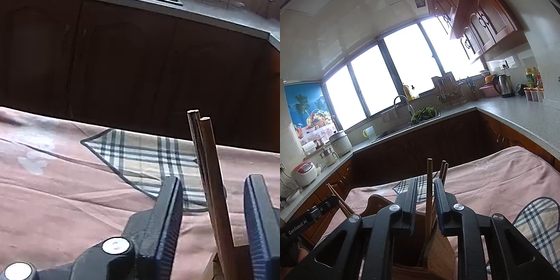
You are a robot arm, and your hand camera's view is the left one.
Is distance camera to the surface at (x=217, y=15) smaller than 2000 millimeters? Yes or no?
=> yes
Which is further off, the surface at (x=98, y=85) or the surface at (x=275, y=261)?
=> The surface at (x=98, y=85) is deeper.
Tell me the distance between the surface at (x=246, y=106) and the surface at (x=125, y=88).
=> That's roughly 487 millimeters.
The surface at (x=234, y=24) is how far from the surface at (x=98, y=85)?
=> That's roughly 572 millimeters.
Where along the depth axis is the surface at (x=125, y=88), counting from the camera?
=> Looks like 1281 millimeters.
